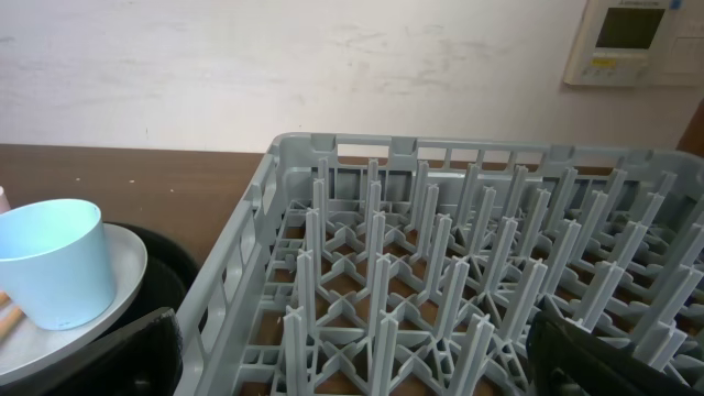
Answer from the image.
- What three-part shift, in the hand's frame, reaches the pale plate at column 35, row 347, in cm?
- left 24.1 cm, down 14.6 cm, forward 12.5 cm
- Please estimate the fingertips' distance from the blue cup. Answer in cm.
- 26.0 cm
